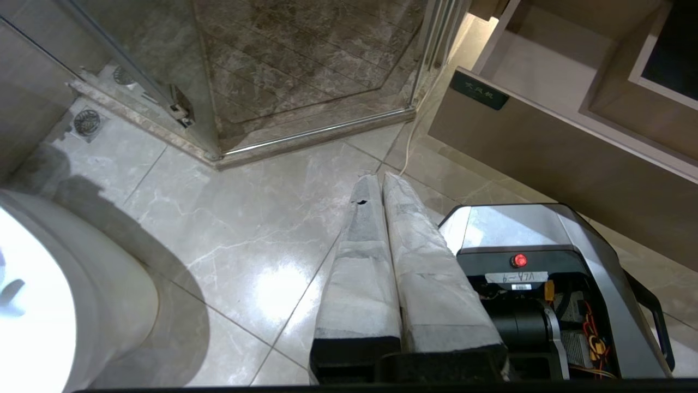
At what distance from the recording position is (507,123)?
23.28 inches

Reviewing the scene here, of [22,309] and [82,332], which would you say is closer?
[82,332]

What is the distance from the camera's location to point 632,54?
65.4cm

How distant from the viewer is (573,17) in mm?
751

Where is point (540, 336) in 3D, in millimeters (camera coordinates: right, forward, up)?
(356, 656, -251)

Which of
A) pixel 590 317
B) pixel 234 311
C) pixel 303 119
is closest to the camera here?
pixel 590 317

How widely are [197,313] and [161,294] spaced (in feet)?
0.32

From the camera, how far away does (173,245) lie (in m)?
0.87

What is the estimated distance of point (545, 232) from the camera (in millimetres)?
676

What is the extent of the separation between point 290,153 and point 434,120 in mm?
396

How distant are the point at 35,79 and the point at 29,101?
0.05 metres

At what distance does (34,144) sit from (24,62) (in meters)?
0.22

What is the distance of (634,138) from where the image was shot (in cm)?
71.4

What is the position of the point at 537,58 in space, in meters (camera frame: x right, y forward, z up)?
(0.402, 0.752, 0.302)

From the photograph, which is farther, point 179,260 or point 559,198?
point 179,260

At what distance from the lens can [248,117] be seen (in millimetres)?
945

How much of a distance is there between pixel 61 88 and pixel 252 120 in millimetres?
499

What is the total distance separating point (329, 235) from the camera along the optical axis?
876 mm

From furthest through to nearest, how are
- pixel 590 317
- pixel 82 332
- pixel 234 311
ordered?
pixel 234 311, pixel 590 317, pixel 82 332

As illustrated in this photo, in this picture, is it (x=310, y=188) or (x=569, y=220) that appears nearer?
(x=569, y=220)

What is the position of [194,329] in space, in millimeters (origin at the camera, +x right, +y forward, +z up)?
(-353, 823, -297)

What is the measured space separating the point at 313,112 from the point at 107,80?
55.3 centimetres

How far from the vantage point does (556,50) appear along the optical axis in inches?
29.78
